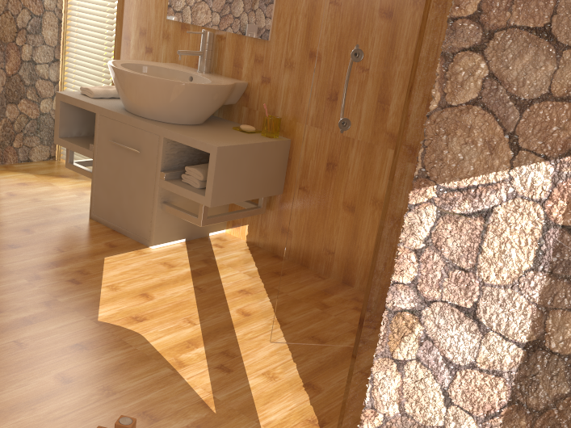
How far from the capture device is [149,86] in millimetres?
3177

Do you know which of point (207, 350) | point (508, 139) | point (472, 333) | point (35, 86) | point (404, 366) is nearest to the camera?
point (508, 139)

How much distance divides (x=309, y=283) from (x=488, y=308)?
3.47 feet

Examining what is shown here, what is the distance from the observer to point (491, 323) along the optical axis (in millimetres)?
1514

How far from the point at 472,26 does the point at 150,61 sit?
2.47 metres

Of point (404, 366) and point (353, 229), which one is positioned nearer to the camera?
point (404, 366)

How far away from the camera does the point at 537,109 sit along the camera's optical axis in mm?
1397

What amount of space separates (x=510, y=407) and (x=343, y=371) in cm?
103

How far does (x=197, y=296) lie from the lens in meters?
2.90

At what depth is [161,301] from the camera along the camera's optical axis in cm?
280

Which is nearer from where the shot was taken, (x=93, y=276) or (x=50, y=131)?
(x=93, y=276)

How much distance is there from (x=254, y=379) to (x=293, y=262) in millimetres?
422

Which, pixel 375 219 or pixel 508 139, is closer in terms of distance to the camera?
pixel 508 139

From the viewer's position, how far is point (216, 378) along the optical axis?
2.32 meters

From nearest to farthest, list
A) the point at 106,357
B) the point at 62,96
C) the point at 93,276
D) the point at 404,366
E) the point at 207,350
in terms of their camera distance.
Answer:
the point at 404,366 → the point at 106,357 → the point at 207,350 → the point at 93,276 → the point at 62,96

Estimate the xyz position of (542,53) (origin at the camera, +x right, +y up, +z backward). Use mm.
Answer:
(486, 303, -1378)

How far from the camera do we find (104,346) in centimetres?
240

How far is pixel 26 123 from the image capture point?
426cm

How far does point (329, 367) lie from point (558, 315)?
47.2 inches

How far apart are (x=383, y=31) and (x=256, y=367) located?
1.18m

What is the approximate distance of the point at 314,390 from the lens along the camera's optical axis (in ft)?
7.68

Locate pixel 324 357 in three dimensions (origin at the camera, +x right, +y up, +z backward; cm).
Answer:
(14, -52, -257)

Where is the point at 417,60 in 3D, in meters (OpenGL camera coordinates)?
(0.28, 0.32, -1.54)
